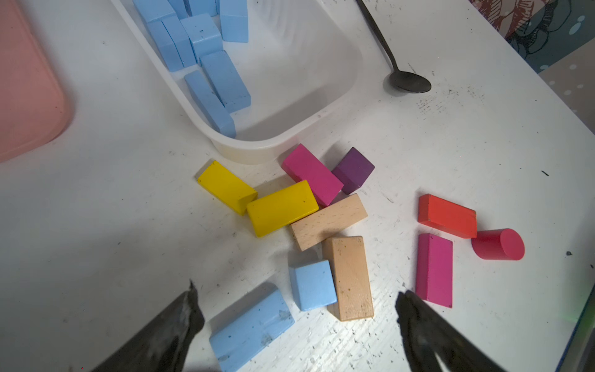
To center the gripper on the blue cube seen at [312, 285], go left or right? Easy: right.
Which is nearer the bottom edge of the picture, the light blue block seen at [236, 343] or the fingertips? The light blue block seen at [236, 343] is nearer the bottom of the picture than the fingertips.
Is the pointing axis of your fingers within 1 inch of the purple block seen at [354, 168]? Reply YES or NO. NO
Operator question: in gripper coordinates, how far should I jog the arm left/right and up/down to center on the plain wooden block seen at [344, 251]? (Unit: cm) Go 4.0 centimeters right and 4.1 centimeters down.
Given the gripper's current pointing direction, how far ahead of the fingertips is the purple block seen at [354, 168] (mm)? Close to 123 millimeters.
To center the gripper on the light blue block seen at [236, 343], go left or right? Left!
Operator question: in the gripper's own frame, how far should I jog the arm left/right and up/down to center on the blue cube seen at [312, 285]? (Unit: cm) To center the blue cube seen at [312, 285] on the tool axis, the gripper moves 1.3 centimeters right and 5.4 centimeters down.
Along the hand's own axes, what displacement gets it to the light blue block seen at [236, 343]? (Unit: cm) Go 4.5 centimeters left, 8.4 centimeters down and 2.6 centimeters forward.
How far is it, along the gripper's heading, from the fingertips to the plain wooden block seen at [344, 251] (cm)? Estimated 7.0 centimeters.
